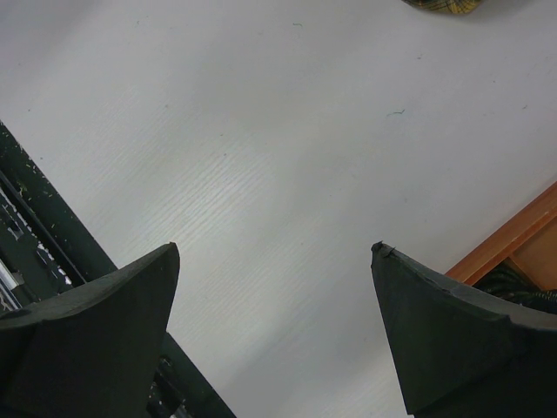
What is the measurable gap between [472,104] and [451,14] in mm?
91

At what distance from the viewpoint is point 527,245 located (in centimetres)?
28.8

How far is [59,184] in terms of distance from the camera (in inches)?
14.35

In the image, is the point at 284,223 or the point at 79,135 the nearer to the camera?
the point at 284,223

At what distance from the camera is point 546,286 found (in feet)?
0.928

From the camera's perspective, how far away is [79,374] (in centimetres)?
7.4

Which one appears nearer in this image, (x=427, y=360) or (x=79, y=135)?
(x=427, y=360)

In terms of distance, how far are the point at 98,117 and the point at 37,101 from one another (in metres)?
0.081

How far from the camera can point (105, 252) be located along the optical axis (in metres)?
0.352

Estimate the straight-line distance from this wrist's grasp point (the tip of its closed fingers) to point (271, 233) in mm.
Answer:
177

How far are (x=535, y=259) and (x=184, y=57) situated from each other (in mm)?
385

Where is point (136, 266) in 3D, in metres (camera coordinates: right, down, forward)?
(-0.047, 0.019, 0.112)

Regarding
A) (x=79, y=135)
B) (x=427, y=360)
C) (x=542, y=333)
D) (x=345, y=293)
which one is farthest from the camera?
(x=79, y=135)

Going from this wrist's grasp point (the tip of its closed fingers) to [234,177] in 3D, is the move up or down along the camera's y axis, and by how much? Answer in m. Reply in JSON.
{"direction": "up", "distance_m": 0.049}

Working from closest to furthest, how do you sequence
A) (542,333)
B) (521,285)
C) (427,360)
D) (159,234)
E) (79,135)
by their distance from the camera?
(542,333), (427,360), (521,285), (159,234), (79,135)

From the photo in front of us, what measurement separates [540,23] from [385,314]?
342 millimetres

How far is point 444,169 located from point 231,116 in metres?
0.210

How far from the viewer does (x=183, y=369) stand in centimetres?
33.7

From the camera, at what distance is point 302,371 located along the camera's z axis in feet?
1.014

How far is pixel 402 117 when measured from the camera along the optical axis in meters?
0.320

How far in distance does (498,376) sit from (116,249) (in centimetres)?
35.2

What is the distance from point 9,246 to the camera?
0.364 m

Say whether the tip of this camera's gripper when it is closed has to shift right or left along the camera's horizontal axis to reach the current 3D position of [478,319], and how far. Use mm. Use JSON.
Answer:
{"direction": "right", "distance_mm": 44}

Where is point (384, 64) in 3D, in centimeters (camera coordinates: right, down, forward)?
(10.3, -14.2, 32.8)

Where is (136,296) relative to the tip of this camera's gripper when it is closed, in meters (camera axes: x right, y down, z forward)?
(-0.042, 0.010, -0.046)

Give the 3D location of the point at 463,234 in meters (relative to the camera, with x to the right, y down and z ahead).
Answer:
(0.165, 0.022, 0.301)
